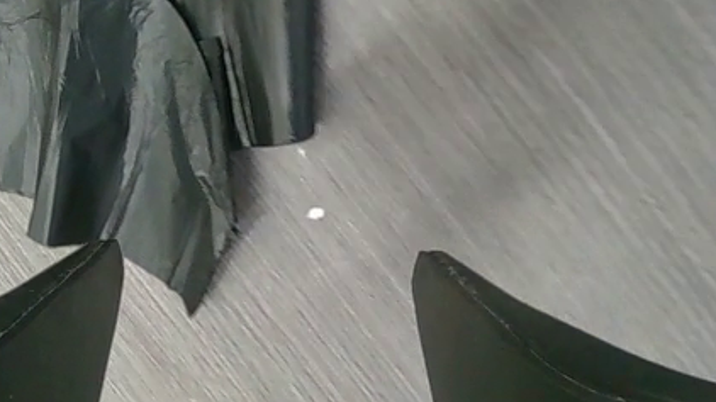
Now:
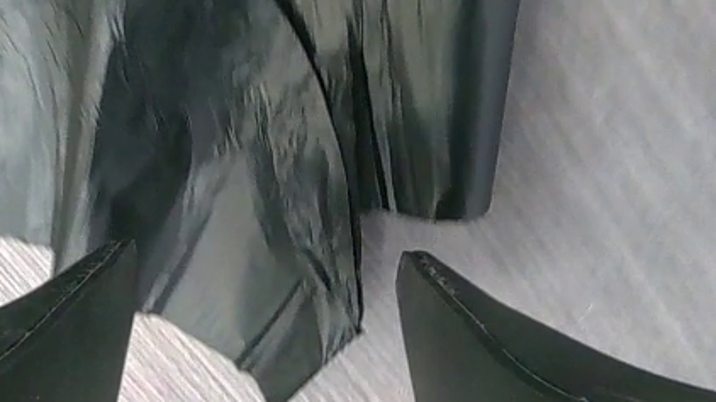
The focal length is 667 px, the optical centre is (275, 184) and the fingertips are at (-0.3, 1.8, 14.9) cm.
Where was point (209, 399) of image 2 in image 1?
[150, 318]
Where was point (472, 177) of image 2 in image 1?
[298, 117]
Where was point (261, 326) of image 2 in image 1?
[180, 248]
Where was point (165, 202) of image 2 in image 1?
[112, 154]
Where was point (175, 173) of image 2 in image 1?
[118, 129]
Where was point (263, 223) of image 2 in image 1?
[178, 166]
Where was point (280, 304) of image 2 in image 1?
[191, 227]
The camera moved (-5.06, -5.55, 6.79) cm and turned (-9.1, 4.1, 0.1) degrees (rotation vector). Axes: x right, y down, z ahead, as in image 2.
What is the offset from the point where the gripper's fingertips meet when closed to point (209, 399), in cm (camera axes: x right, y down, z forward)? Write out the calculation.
Same point in image 1: (150, 318)
Lens distortion: small
Without the rotation = (150, 318) rotated by (9.1, -4.1, -0.1) degrees = (103, 212)
Parallax in y = 212 - 399 = -187 px
Pixels from centre = 212 - 184 = 28 px
Depth = (focal length × move down - pixels from centre × move ahead) / parallax = (667 × (-5.55) - 28 × 6.79) / (-187) = (-3701.85 - 190.12) / (-187) = -3891.97 / (-187) = 20.8 cm
Right of the camera = (x - centre x) × depth / focal length = (209 - 275) × 20.8 / 667 = -2.1 cm
Down from the camera = (y - centre y) × depth / focal length = (399 - 184) × 20.8 / 667 = 6.7 cm
From the fingertips = (right, down, depth) - fingertips = (-2.1, 6.7, 20.8) - (-0.3, 1.8, 14.9) = (-1.8, 4.9, 5.9) cm
If I closed now, would that point be between the fingertips? no
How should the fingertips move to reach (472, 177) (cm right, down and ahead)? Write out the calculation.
Same point in image 1: (298, 117)
Lens distortion: small
Without the rotation = (298, 117) rotated by (9.1, -4.1, -0.1) degrees = (250, 7)
Parallax in x = 250 - 472 = -222 px
Pixels from centre = 250 - 275 = -25 px
Depth = (focal length × move right - pixels from centre × move ahead) / parallax = (667 × (-5.06) - (-25) × 6.79) / (-222) = (-3375.02 - (-169.75)) / (-222) = -3205.27 / (-222) = 14.4 cm
Right of the camera = (x - centre x) × depth / focal length = (472 - 275) × 14.4 / 667 = 4.3 cm
Down from the camera = (y - centre y) × depth / focal length = (177 - 184) × 14.4 / 667 = -0.2 cm
From the fingertips = (right, down, depth) - fingertips = (4.3, -0.2, 14.4) - (-0.3, 1.8, 14.9) = (4.6, -2.0, -0.5) cm
If I closed now, would that point be between the fingertips? maybe
